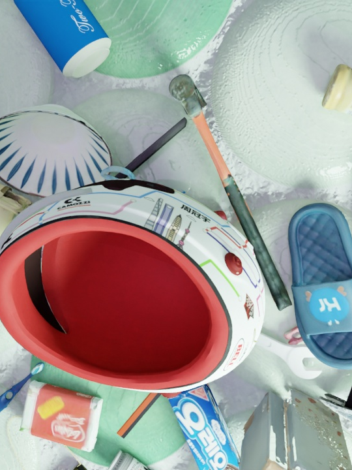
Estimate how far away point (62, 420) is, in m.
0.870
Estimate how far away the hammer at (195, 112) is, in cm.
77.3
